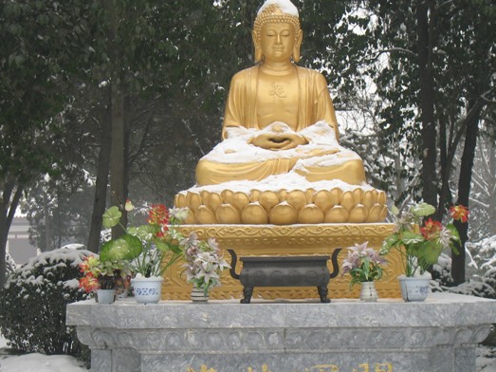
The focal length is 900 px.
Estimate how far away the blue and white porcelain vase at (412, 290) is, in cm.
617.2
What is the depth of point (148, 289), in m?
6.145
